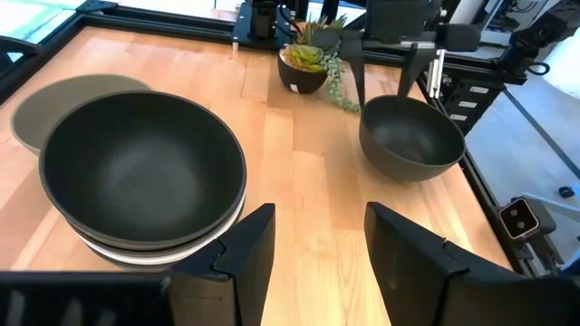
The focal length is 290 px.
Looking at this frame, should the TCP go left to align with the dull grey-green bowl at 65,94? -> Yes
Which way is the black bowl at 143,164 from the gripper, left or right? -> Left
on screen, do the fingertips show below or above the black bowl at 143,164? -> Below
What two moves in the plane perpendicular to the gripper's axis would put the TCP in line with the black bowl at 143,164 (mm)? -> 156 mm to the left / 41 mm down
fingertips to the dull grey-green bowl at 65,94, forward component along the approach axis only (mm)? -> 283 mm
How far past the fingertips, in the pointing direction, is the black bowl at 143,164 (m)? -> 0.171 m
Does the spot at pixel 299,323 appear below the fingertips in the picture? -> Yes
